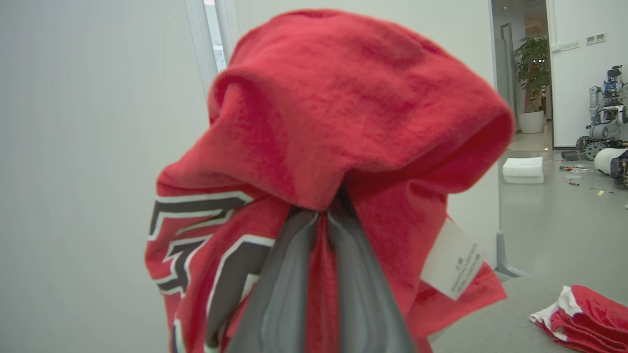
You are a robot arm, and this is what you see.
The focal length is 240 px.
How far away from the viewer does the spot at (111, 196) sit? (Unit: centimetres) Depth: 38.5 centimetres.
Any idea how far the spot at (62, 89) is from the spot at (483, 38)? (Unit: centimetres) 107.1 centimetres
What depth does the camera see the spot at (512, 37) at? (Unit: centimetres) It's about 352.6 centimetres away.
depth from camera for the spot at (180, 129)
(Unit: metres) I'd say 0.429 metres.
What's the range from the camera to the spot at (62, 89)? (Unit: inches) 13.7 inches or so.
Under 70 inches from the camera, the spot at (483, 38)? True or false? true
